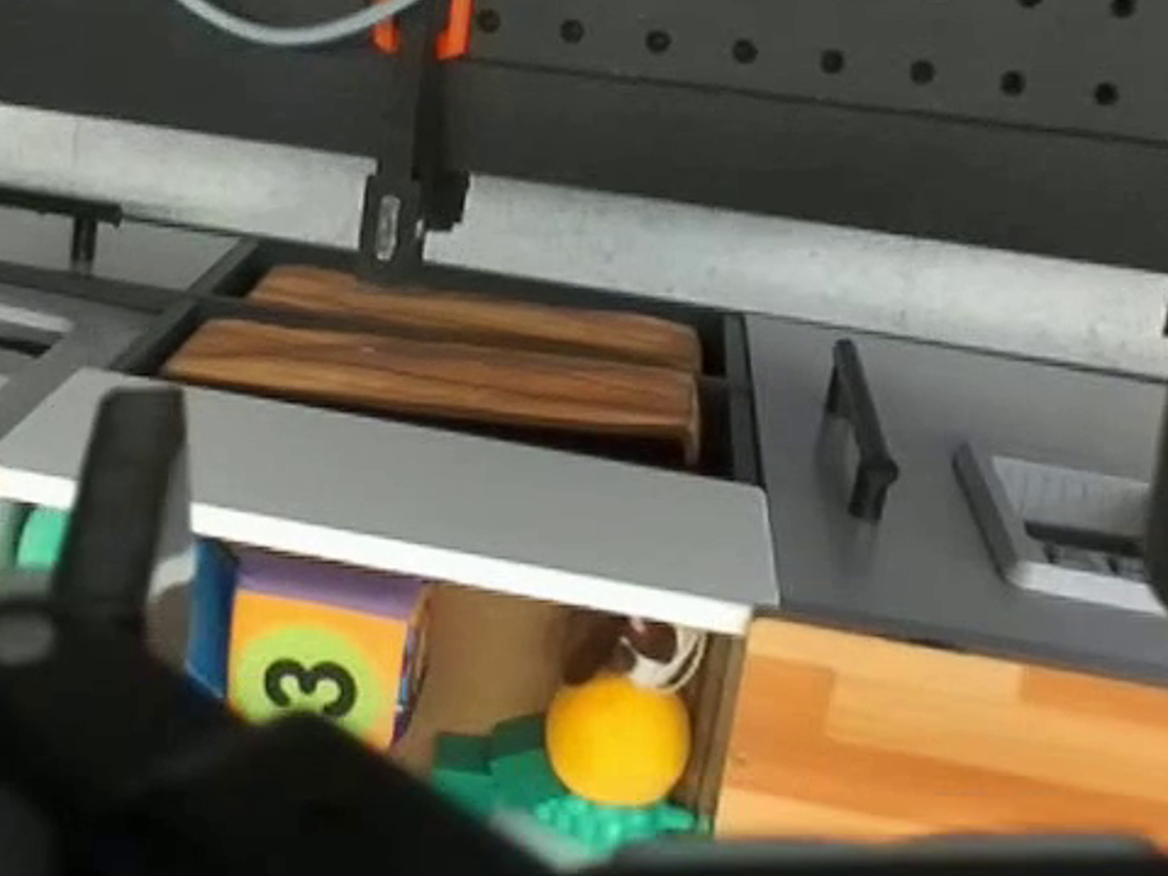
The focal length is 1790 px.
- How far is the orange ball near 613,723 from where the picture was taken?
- Roughly 749 millimetres.
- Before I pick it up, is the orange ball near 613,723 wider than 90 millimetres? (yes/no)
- No.
